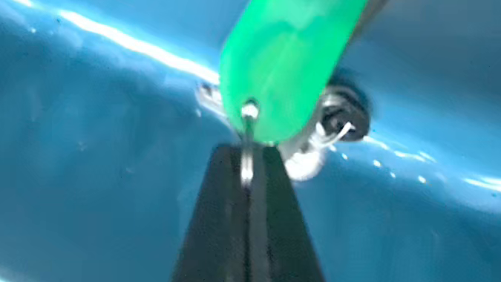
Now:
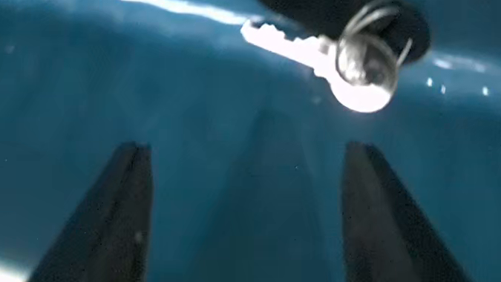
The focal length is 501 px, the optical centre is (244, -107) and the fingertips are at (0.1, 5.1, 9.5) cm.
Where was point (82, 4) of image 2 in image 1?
[87, 43]
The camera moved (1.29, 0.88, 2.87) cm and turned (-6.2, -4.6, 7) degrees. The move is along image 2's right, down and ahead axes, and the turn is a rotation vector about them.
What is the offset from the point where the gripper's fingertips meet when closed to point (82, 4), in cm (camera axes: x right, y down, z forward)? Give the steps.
In image 1: (87, 43)
Lens distortion: small
Without the rotation = (87, 43) rotated by (6.2, 4.6, -7) degrees = (149, -2)
Parallax in x = 149 - 82 = 67 px
Pixels from centre = 149 - 244 = -95 px
Depth = (focal length · move right - pixels from centre · move ahead) / parallax = (501 · 1.29 - (-95) · 2.87) / 67 = (646.29 - (-272.65)) / 67 = 918.94 / 67 = 13.7 cm
Right of the camera ≈ -4.5 cm
Down from the camera ≈ 2.8 cm
Offset = (right, down, depth) - fingertips = (-4.5, 2.8, 13.7) - (0.1, 5.1, 9.5) = (-4.6, -2.3, 4.2) cm
Between the fingers? no
